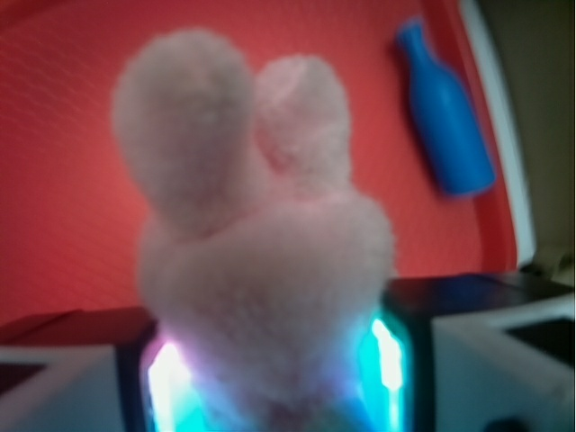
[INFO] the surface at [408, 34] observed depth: 0.18 metres.
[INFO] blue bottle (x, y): [445, 112]
